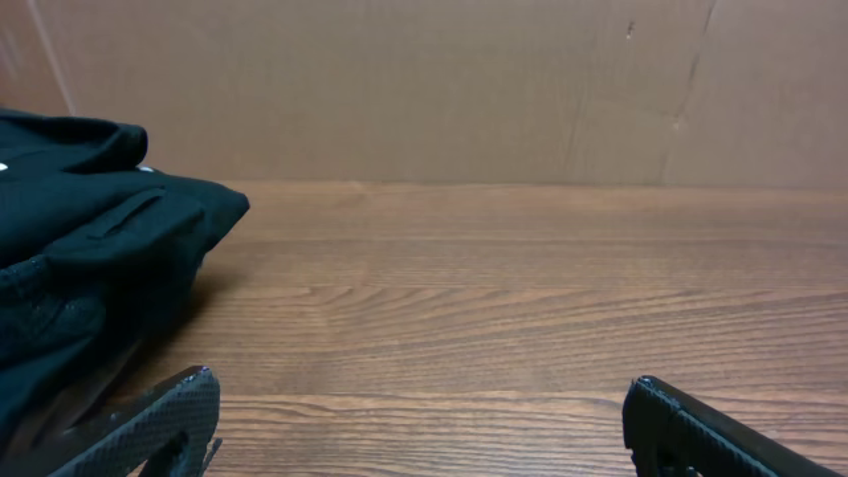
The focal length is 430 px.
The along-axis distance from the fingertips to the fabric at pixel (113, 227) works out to 0.143 m.
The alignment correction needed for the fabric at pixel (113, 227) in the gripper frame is 0.172 m left and 0.025 m down.
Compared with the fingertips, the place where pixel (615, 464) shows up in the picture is lower.
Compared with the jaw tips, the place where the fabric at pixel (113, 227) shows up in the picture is higher.
